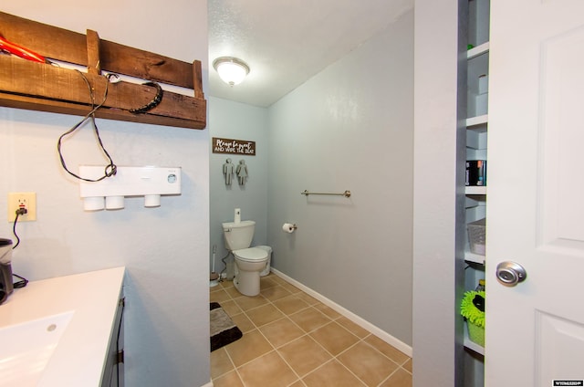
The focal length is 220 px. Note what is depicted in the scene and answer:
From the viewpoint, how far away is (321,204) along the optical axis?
7.76 ft

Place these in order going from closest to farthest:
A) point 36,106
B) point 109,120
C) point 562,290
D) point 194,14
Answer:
1. point 562,290
2. point 36,106
3. point 109,120
4. point 194,14

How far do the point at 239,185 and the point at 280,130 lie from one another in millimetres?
981

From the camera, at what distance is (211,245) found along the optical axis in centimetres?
287

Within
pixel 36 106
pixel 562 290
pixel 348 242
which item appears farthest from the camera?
pixel 348 242

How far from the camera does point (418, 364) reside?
3.68 ft

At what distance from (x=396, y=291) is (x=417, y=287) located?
646 millimetres

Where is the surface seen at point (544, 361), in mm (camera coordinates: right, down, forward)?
(866, 578, 739)

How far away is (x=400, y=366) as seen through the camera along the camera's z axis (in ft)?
5.01

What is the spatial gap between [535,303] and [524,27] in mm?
965

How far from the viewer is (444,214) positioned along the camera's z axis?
102 cm

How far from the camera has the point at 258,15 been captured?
1.57 metres

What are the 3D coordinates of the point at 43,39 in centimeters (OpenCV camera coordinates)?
(-104, -64, 90)

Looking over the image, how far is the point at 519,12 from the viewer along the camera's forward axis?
2.51 ft

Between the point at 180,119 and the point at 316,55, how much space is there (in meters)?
1.55

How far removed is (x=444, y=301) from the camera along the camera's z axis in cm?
102

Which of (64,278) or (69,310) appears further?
(64,278)

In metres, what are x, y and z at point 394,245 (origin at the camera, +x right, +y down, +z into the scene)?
(0.81, 0.41, 1.70)

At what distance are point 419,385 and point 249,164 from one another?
2.80 meters

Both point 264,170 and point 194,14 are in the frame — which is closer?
point 194,14

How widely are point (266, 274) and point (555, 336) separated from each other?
2.78 meters

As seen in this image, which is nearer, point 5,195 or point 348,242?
point 5,195

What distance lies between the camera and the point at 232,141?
298 cm
